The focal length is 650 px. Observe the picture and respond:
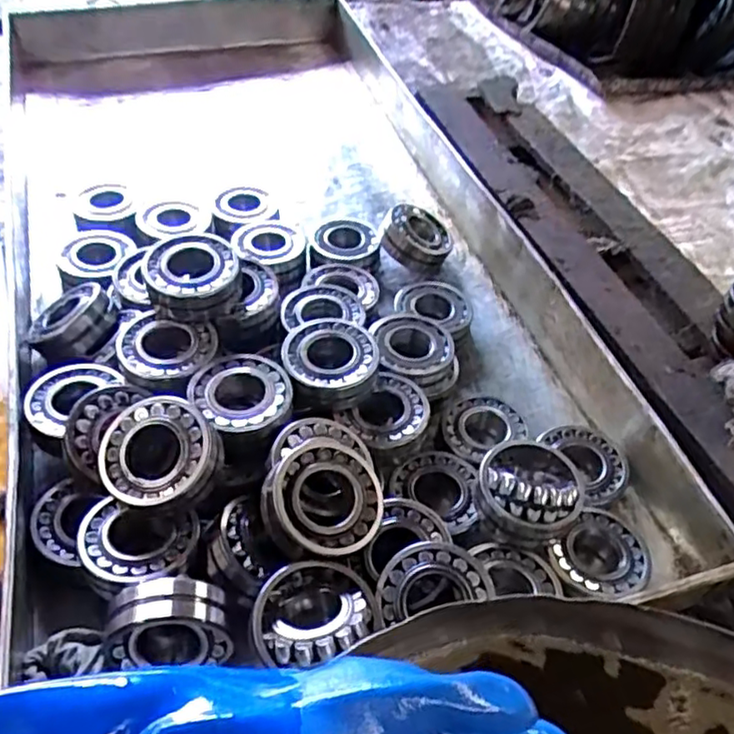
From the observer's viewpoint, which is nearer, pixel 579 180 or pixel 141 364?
pixel 141 364

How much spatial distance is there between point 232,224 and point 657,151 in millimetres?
920

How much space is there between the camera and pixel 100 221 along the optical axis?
1.117 m

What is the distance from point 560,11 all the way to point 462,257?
0.810 m

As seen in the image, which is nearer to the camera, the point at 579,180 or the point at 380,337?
the point at 380,337

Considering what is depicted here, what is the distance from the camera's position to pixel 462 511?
699 mm

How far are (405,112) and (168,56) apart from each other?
1.020 m

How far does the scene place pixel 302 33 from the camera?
1340 mm

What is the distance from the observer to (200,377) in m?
0.717

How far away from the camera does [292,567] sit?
1.876 ft

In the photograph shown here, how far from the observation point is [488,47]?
1570 millimetres

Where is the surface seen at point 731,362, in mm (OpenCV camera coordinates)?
(490, -5, 872)

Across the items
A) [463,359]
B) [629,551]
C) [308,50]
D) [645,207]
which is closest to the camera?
[629,551]

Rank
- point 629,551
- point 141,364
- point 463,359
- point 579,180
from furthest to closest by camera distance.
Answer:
point 579,180
point 463,359
point 141,364
point 629,551

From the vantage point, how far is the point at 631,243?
106.9cm

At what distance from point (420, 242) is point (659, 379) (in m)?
0.393

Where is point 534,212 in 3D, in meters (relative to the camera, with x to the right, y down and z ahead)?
(0.284, -0.259, 1.119)

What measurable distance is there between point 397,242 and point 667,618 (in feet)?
2.195

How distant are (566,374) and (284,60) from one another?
1108 millimetres

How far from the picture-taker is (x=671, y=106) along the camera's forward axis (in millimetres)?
1485

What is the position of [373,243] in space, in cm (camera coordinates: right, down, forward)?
(1.0, -18.3, 98.8)

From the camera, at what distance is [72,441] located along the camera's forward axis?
670mm

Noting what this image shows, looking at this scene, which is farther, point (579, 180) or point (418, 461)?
point (579, 180)
